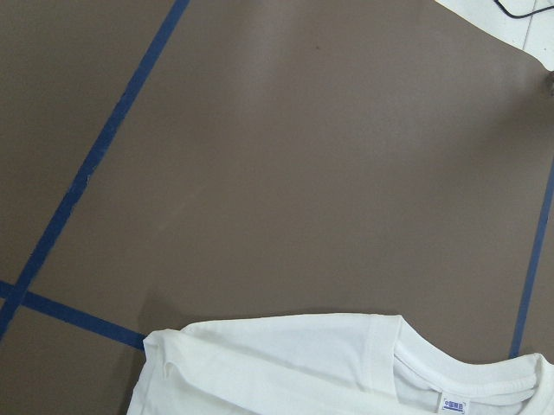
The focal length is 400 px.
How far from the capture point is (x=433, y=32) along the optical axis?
405 mm

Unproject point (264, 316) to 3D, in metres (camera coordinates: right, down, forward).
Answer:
(-0.010, 0.083, 0.313)

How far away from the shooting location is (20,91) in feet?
0.955

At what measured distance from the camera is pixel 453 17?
1.363ft

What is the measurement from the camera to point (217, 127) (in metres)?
0.327

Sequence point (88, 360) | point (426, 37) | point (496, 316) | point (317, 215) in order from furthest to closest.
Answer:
point (426, 37) → point (496, 316) → point (317, 215) → point (88, 360)

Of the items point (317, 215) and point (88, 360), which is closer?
point (88, 360)

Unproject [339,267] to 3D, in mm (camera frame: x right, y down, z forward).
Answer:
(52, 48, 336)

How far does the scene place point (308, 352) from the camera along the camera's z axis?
1.032 ft

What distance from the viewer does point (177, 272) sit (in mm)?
300

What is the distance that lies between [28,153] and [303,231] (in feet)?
0.694

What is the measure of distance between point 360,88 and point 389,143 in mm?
57

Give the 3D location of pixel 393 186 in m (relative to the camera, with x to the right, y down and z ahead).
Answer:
(0.104, -0.021, 0.362)

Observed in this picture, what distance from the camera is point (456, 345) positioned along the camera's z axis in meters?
0.354

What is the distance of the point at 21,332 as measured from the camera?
0.874ft

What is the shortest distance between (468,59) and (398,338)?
0.289 meters

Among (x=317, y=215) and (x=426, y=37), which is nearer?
(x=317, y=215)

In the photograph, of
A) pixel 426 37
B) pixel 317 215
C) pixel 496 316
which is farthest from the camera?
pixel 426 37

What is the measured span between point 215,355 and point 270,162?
0.514ft

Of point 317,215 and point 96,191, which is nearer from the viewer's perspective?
point 96,191

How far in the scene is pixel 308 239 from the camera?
0.332 meters

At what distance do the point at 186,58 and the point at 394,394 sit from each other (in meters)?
0.324

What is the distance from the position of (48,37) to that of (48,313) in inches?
8.02
